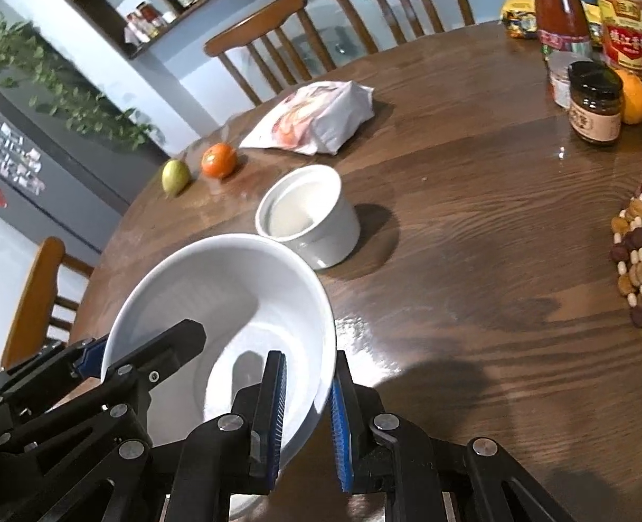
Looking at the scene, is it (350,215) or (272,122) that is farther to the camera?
(272,122)

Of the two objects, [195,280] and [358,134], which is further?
[358,134]

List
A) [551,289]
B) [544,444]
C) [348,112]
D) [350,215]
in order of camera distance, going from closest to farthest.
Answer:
[544,444], [551,289], [350,215], [348,112]

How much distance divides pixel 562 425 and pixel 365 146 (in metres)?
0.35

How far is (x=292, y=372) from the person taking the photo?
0.14 meters

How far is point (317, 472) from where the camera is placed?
204mm

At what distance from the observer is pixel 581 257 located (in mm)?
191

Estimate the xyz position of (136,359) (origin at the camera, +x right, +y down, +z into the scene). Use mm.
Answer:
(-77, 41, 116)

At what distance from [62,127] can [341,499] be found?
1.54m

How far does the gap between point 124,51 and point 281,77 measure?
2.361 feet

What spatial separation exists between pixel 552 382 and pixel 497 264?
0.326 feet

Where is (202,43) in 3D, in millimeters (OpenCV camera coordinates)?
(-510, -984, 1150)

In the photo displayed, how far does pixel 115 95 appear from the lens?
1159 mm

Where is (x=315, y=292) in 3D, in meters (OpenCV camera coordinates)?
(-0.002, 0.011, 0.116)

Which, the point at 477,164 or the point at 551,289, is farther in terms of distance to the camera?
the point at 477,164

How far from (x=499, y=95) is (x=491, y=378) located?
0.33 meters

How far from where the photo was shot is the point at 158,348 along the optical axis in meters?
0.13

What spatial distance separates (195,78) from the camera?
130.4cm

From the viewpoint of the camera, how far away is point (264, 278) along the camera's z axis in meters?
0.15

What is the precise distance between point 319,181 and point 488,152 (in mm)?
174

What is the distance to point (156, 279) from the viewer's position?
14.6 cm

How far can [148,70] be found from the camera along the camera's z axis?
114.2 cm

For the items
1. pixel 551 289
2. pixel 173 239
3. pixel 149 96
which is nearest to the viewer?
pixel 551 289
